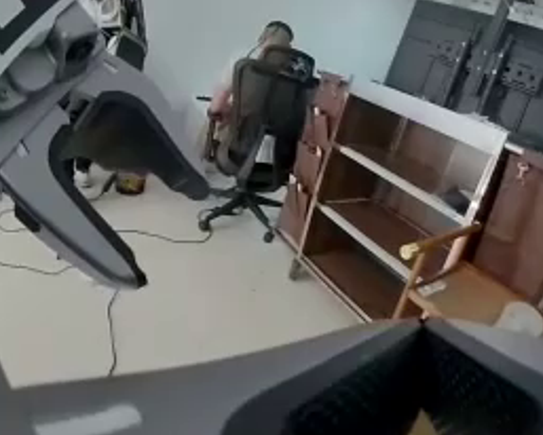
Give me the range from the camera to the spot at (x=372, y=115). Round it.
56 in

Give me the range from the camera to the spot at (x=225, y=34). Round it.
99 in

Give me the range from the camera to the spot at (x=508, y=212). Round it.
29 in

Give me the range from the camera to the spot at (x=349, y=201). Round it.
64 in

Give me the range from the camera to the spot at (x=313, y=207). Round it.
61 in

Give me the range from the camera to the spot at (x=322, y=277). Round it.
62 in

